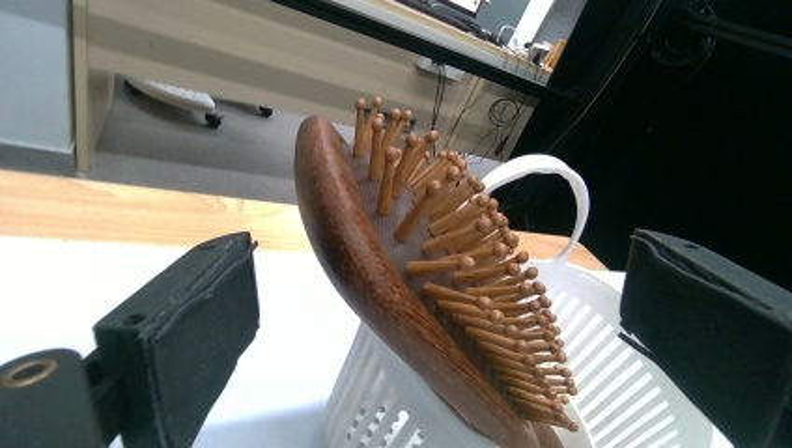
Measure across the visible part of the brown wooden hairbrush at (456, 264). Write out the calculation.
True span ≈ 3.6 cm
Edges: (373, 327), (507, 226)
Span in pixels = √((507 - 373)² + (327 - 226)²) = 168 px
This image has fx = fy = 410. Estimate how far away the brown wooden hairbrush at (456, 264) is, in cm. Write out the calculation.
Distance from the camera = focal length · true span / span in pixels = 410 · 3.6 / 168 = 8.8 cm
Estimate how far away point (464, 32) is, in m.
1.378
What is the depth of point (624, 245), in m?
1.342
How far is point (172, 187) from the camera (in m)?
1.279
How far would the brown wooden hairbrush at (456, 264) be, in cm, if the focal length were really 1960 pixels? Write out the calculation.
Distance from the camera = focal length · true span / span in pixels = 1960 · 3.6 / 168 = 42.0 cm
